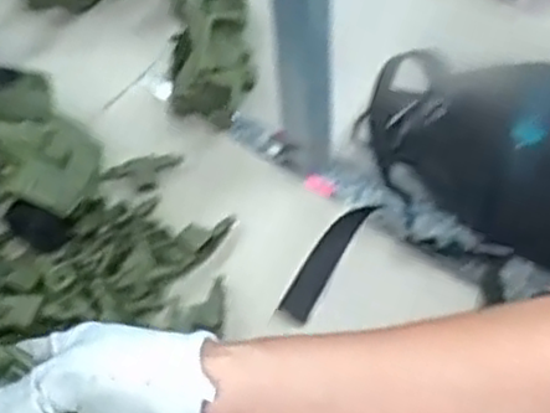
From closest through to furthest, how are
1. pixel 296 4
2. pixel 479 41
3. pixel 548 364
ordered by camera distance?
pixel 548 364 < pixel 296 4 < pixel 479 41

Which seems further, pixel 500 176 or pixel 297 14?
pixel 500 176

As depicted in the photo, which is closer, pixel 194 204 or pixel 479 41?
pixel 194 204

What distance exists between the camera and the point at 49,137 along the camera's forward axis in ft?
2.00

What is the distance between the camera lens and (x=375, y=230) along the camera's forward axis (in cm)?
66.7

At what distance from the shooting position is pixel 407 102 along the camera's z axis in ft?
2.21

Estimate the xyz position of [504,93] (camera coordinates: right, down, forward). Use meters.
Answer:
(0.171, -0.084, 0.638)

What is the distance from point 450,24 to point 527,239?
0.25 m

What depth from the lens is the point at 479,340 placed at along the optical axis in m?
0.37

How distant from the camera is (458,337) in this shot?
374mm

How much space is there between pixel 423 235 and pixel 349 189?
0.07m

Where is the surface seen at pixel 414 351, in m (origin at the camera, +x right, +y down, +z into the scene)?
(0.061, 0.064, 0.371)

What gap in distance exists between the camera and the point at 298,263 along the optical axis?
2.166ft

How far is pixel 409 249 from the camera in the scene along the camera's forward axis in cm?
65.7

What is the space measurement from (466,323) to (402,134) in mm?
313

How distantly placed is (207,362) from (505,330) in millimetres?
131

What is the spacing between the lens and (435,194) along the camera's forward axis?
2.213 feet

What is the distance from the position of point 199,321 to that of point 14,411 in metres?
0.26

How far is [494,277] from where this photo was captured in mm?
652

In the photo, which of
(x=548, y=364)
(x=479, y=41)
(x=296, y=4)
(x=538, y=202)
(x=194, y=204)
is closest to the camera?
(x=548, y=364)

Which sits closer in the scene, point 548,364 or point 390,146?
point 548,364

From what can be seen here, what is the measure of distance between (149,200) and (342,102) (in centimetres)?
25.3

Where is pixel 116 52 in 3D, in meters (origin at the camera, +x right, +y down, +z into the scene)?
(-0.155, -0.150, 0.824)
